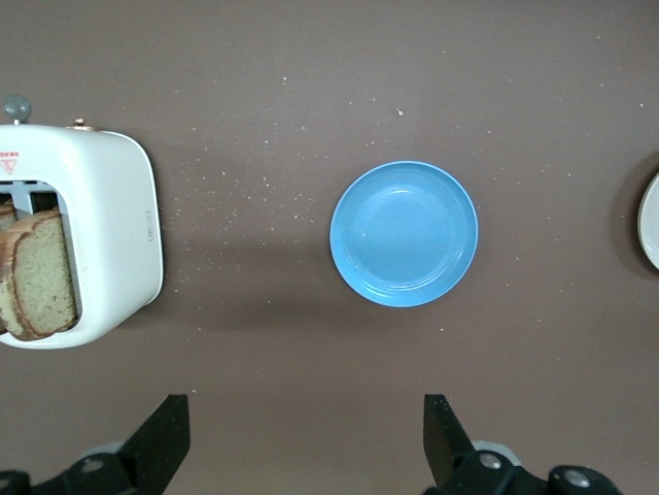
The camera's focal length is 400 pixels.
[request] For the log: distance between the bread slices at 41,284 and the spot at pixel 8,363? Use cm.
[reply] It comes to 33 cm.
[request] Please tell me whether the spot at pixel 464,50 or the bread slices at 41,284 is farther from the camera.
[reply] The spot at pixel 464,50 is further away.
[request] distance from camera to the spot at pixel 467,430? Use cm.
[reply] Maybe 63 cm.
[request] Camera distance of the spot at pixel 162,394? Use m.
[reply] Maybe 0.59 m.
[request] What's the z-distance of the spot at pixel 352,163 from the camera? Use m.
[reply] Maybe 0.53 m.
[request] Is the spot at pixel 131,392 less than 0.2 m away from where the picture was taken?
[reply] nope
